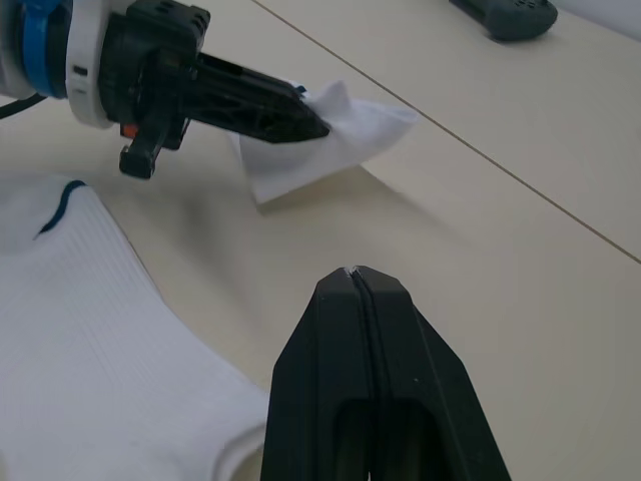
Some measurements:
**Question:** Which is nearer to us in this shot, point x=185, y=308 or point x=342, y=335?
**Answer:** That would be point x=342, y=335.

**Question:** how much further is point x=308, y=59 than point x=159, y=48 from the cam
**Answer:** 8.4 in farther.

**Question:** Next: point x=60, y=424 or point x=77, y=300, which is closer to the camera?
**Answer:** Point x=60, y=424 is nearer.

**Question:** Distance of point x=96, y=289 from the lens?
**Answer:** Its depth is about 7.7 in.

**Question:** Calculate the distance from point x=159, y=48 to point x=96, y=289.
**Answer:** It's about 4.7 in.

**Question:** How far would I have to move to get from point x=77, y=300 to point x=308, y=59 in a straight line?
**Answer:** That's roughly 11.8 in.

